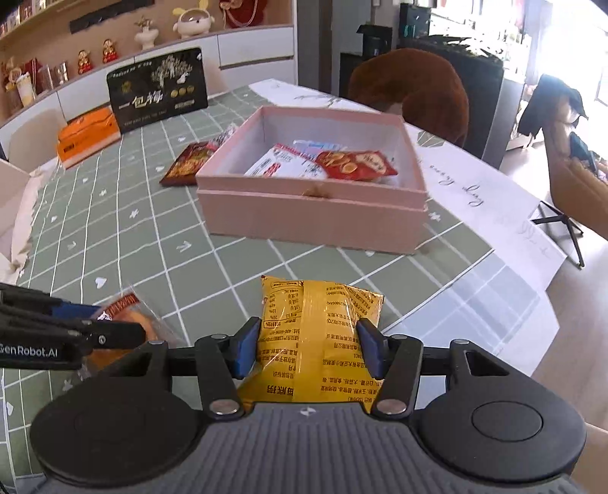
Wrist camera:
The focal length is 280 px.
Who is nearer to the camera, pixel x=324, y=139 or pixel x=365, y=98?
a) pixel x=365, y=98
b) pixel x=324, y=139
b)
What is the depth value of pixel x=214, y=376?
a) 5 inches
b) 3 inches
b)
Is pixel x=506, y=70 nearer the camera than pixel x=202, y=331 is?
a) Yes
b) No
b)
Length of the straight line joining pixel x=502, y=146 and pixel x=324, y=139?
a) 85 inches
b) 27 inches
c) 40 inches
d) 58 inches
a)
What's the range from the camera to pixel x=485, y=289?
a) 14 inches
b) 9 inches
b)
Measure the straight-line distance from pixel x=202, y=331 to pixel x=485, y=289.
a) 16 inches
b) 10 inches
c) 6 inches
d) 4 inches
b)
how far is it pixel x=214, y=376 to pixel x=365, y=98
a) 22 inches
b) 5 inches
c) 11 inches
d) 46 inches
d)
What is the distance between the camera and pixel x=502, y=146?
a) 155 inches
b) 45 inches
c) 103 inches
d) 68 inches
d)
